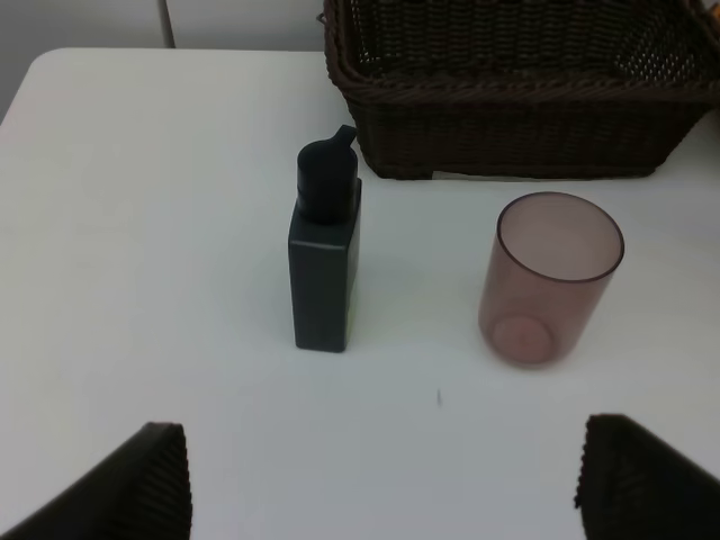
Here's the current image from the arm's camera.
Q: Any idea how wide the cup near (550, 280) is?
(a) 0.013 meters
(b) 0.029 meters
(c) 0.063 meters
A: c
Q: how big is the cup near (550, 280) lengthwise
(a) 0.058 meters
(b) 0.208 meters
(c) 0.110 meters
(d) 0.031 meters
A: c
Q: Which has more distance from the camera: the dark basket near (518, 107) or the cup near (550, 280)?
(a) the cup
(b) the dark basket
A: b
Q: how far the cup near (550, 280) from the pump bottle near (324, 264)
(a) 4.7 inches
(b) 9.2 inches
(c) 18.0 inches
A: a
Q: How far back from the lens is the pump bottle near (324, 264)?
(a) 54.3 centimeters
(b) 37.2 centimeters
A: b
